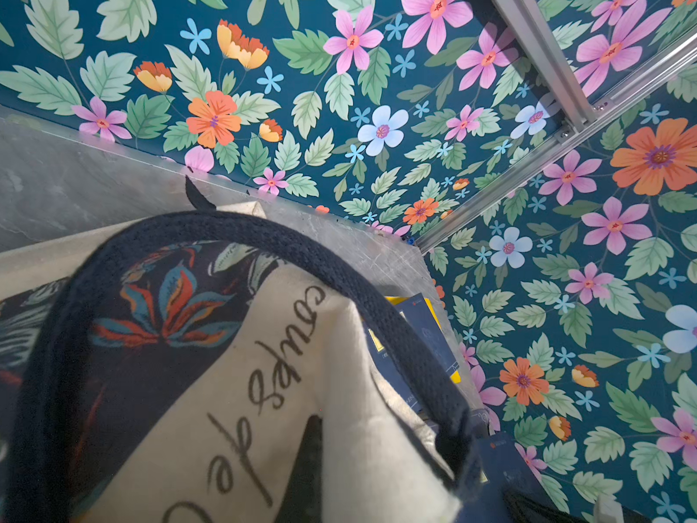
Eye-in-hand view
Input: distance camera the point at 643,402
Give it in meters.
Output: 0.494 meters
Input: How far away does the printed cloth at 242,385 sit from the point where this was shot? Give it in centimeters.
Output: 11.3 centimeters
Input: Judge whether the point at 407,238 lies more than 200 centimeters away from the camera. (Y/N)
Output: N
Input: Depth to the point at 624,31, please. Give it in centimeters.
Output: 45.9 centimeters
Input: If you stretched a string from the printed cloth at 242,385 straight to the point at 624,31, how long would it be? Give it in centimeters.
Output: 67.0 centimeters
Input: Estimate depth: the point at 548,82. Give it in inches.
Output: 18.2 inches
